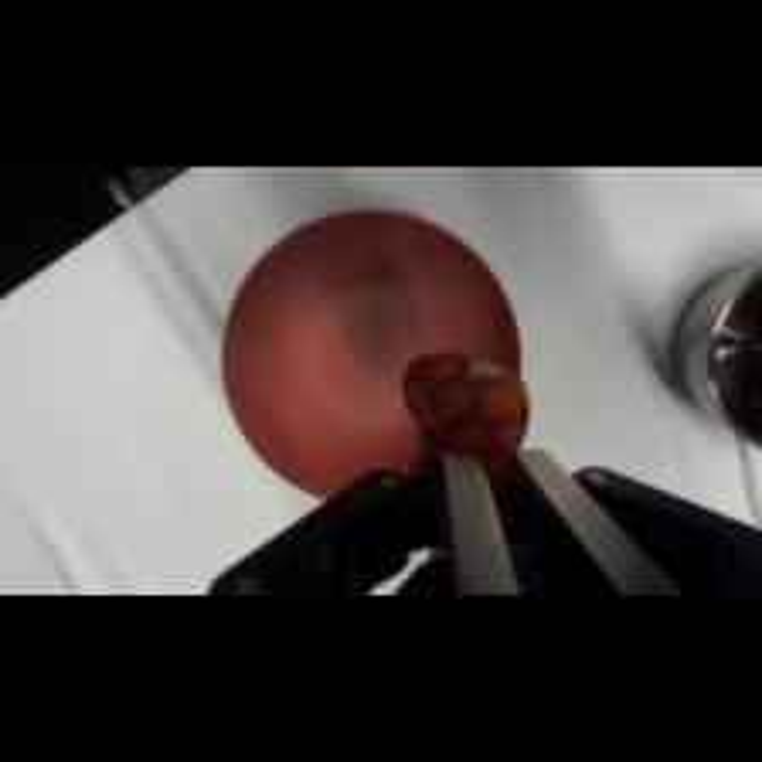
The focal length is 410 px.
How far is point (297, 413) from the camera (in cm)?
28.4
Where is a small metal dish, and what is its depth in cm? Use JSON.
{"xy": [729, 348], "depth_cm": 29.7}
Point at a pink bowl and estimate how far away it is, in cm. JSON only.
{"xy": [331, 365], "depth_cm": 29.5}
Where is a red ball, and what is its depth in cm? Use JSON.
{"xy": [464, 403], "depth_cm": 12.6}
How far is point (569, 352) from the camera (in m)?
0.30
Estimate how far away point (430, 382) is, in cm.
14.0
